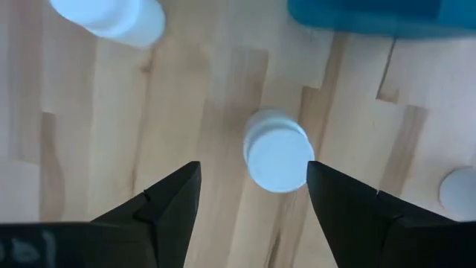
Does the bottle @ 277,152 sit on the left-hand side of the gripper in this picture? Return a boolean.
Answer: false
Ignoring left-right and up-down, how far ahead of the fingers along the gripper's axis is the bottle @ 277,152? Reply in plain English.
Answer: Looking down the gripper's axis, the fingertips are behind the bottle @ 277,152 by 1.9 cm.
